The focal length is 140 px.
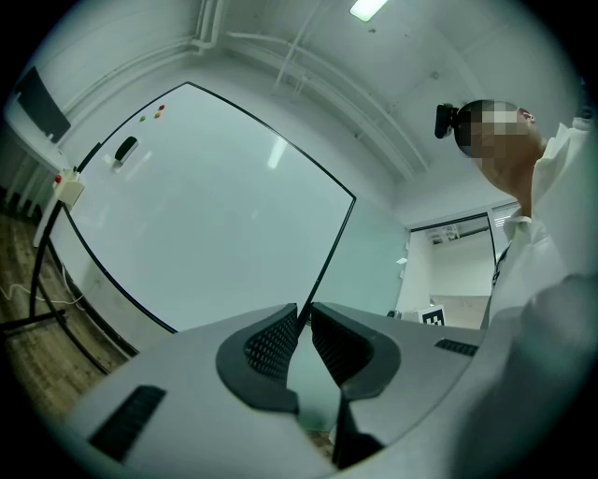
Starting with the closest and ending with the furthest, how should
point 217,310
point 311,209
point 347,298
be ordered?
point 217,310 < point 311,209 < point 347,298

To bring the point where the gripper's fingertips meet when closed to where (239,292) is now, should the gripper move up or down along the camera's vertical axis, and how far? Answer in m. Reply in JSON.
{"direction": "down", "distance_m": 0.134}

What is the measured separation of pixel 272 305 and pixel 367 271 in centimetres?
100.3

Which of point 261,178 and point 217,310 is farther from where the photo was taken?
point 261,178

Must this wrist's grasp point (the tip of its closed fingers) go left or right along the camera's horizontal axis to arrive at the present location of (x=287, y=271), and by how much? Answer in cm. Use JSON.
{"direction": "left", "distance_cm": 5.3}

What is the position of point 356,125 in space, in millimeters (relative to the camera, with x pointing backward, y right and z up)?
(-1780, 896, 1753)

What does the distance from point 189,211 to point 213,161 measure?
0.220 meters

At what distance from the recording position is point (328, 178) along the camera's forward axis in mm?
675

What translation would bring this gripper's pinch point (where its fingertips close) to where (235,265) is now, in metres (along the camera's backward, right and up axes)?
(-0.341, -0.224, -0.041)

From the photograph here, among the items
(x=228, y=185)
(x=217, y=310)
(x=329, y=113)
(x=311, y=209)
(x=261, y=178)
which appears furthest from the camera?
(x=329, y=113)

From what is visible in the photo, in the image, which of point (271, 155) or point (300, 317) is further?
point (271, 155)

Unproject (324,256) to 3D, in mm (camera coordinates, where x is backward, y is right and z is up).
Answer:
(-594, 109, -83)

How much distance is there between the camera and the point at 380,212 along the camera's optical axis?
4.610ft

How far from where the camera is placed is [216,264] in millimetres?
425

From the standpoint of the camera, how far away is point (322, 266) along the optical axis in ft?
1.911

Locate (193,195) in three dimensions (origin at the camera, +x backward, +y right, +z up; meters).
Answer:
(-0.420, -0.373, 0.150)

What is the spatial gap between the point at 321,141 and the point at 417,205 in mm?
1467

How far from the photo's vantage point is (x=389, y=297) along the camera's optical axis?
3.773 ft

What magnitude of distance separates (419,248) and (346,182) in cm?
178.6

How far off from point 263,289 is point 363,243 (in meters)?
1.061

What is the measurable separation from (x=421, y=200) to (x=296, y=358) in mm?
2195

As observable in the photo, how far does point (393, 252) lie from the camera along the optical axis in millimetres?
1291

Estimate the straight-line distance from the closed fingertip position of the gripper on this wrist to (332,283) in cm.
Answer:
106.2

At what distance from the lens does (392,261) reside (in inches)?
49.57

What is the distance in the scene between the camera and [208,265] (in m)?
0.414

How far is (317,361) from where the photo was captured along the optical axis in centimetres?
90.6

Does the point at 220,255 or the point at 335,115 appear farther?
the point at 335,115
